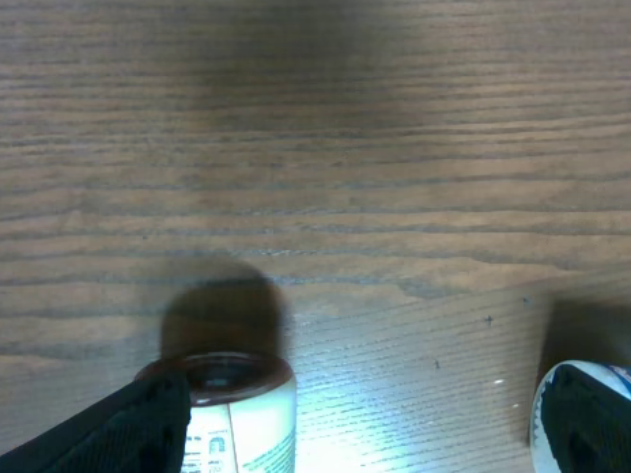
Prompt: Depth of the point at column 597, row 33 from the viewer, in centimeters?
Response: 24.0 cm

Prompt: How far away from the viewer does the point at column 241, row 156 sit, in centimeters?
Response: 22.5 cm

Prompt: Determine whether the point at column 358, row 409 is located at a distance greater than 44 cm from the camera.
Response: no

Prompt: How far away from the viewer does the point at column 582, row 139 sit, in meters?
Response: 0.239 m

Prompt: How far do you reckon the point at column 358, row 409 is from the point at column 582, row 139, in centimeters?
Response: 19.8 cm

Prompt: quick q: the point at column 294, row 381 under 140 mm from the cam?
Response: no

